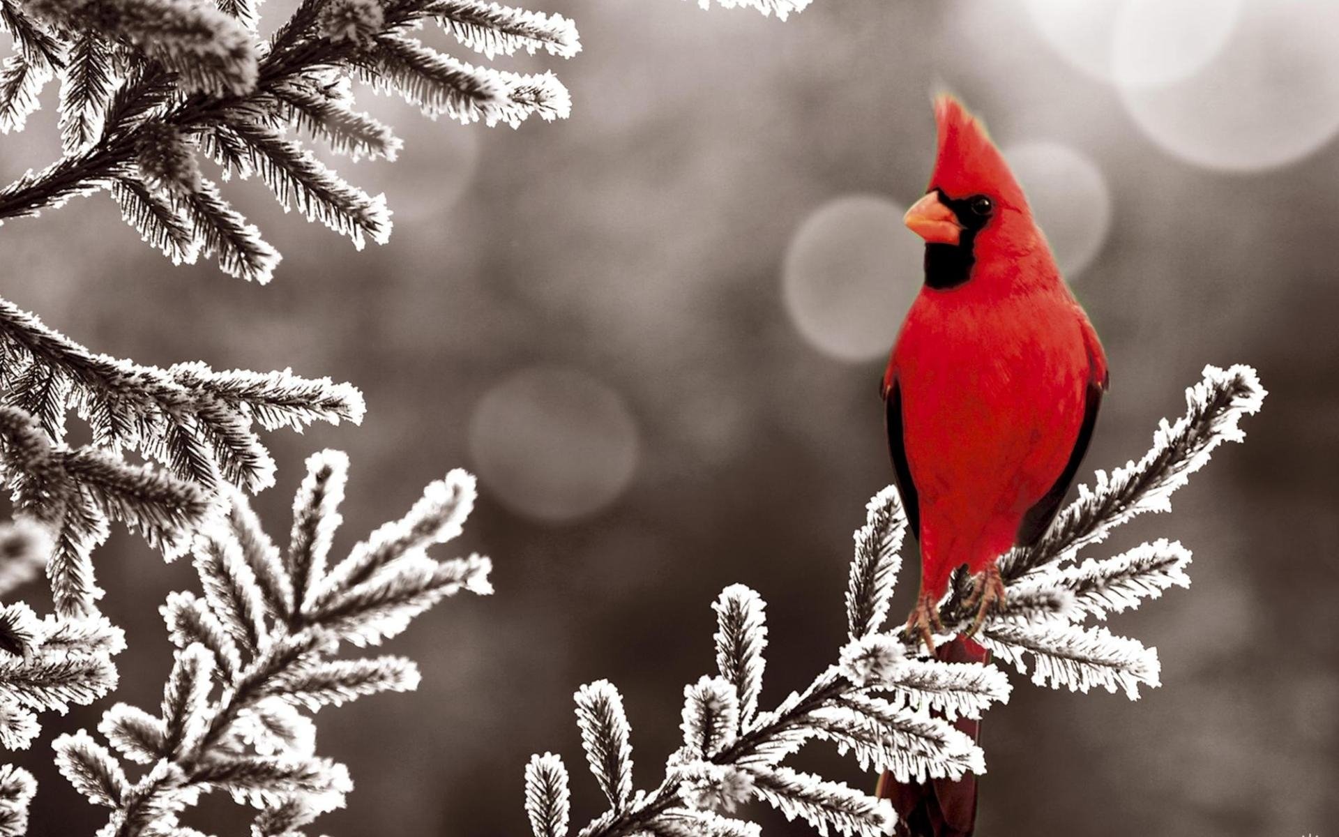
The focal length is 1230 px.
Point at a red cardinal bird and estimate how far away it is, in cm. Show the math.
Position in the image: (982, 397)
Endpoints: (955, 836), (982, 129)
Apparent size = √((982 − 955)² + (836 − 129)²) = 708 px
True size ≈ 19.5 cm
Distance from the camera = focal length × true size / apparent size = 1230 × 19.5 / 708 = 33.9 cm
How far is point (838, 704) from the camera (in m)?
0.230
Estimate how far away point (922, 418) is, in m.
0.341
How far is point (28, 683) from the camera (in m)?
0.212
